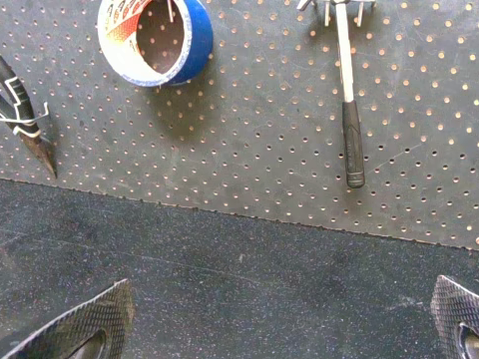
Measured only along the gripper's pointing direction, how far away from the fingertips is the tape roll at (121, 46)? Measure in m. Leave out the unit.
0.27
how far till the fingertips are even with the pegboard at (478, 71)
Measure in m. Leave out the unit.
0.23
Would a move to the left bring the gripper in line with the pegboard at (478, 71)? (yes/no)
no
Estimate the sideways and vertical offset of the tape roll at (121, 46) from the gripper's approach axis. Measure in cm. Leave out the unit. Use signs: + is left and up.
[16, 4]
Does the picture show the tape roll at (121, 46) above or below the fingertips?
above
